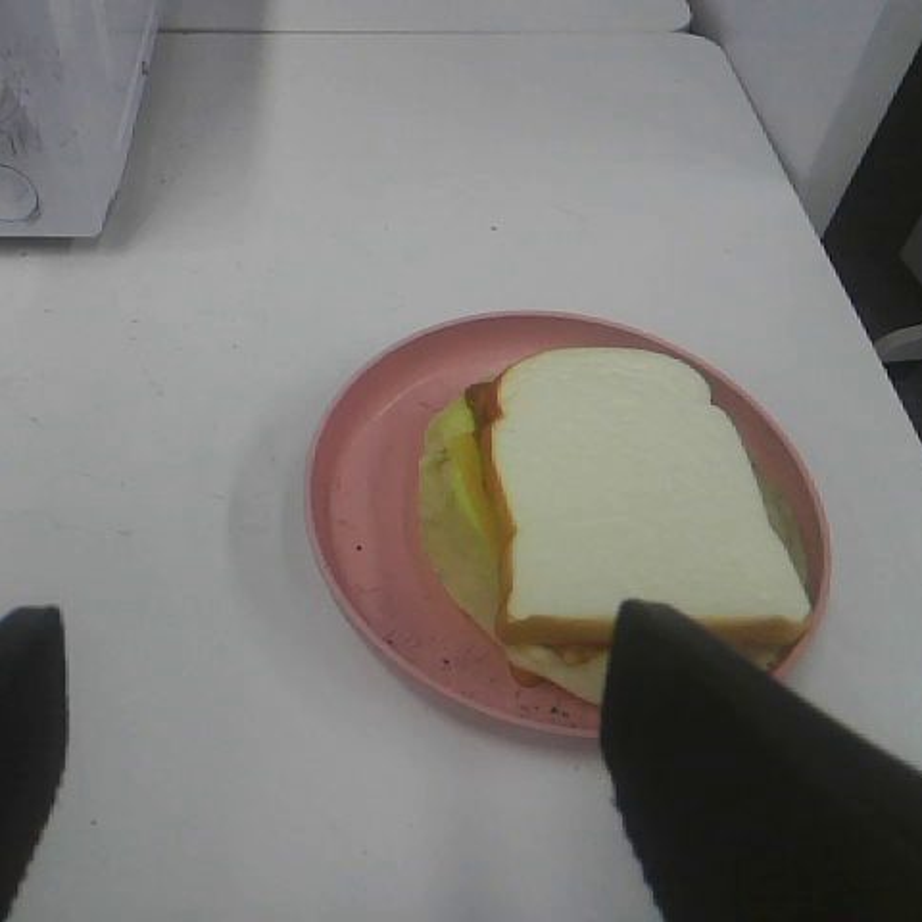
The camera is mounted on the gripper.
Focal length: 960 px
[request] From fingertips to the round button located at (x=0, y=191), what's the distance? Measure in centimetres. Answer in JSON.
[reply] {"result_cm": 43.7}
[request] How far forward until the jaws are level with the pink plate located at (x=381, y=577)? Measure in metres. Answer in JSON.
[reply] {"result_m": 0.244}
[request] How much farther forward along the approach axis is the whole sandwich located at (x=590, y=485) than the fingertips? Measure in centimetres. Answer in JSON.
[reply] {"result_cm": 22.7}
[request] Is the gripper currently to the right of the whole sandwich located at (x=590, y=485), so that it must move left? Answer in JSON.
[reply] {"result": false}
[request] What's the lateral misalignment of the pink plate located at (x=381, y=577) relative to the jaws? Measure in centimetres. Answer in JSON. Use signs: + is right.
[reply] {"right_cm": 2.4}
